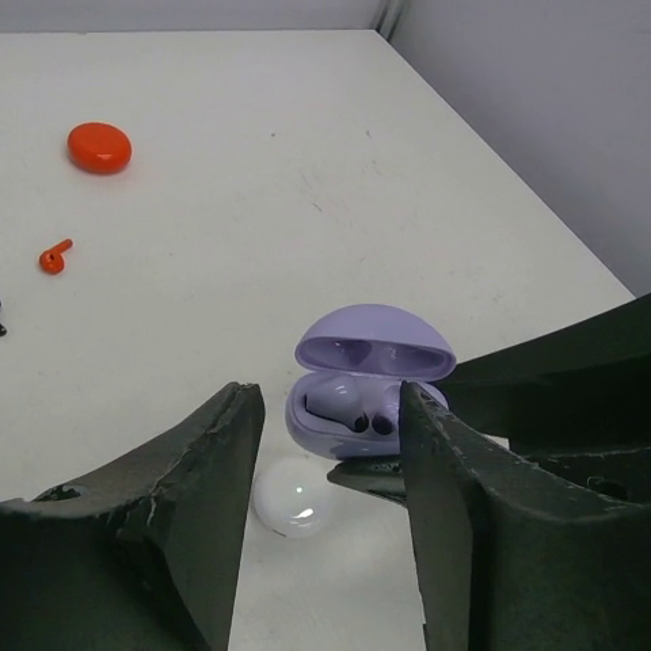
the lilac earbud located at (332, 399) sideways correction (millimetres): right 2
